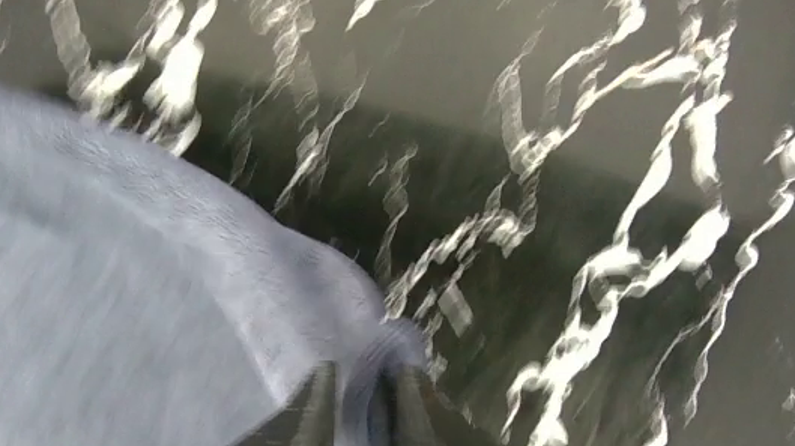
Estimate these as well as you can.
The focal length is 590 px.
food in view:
no
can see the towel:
yes
